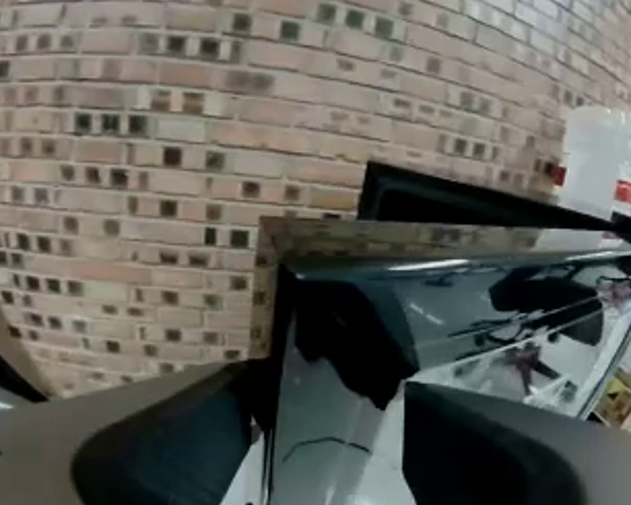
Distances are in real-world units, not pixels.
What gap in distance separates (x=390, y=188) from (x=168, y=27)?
0.58 meters

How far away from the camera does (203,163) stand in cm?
66.3

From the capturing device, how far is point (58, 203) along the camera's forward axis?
633mm

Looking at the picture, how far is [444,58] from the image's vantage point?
648 mm

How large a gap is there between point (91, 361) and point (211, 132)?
76.5cm

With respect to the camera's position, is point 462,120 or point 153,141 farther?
point 462,120

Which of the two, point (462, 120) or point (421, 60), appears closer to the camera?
point (421, 60)

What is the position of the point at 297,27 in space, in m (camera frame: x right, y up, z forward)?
(-0.044, 0.488, 0.575)

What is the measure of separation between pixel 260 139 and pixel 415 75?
40.7 cm

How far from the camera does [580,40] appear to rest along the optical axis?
0.67m

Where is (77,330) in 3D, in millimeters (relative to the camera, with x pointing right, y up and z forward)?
(-678, -238, 771)

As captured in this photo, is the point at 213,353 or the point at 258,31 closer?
the point at 258,31

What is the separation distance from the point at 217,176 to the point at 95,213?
12.45 inches

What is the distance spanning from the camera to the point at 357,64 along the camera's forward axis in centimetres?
62.8

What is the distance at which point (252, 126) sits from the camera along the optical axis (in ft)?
2.13

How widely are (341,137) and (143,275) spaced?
1.967ft

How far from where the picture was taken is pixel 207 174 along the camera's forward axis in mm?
674

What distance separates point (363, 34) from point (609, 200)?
773 millimetres

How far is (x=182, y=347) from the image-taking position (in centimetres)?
84.7

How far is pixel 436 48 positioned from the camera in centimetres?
63.4

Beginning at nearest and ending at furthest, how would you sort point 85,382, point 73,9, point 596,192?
point 73,9, point 596,192, point 85,382

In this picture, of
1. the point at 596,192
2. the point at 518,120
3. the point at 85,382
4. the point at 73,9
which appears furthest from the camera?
the point at 85,382

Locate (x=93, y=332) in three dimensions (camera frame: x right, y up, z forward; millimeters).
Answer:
(-626, -240, 782)
